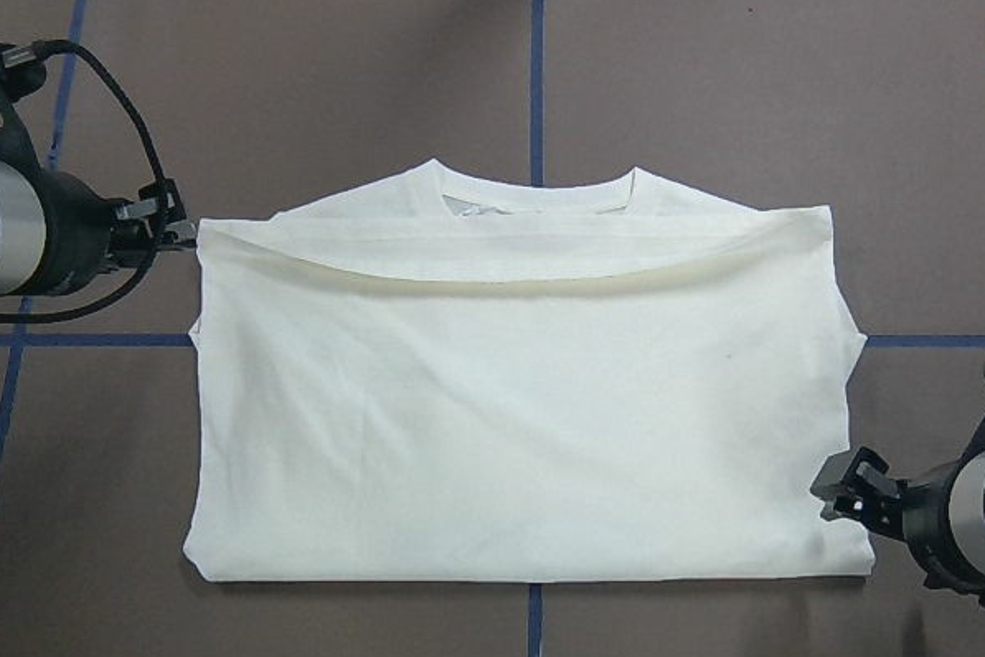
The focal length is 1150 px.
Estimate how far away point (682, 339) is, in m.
0.893
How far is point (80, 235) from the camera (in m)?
0.659
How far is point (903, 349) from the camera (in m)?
0.898
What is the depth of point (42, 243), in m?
0.632
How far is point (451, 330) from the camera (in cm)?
89.5
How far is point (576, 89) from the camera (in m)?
0.983
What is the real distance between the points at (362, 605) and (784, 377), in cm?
35.3
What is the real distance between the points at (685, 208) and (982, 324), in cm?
25.2
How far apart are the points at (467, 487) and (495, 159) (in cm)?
29.5
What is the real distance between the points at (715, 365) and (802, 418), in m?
0.081
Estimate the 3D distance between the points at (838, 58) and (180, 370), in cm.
61.1
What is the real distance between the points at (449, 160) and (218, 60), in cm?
22.6
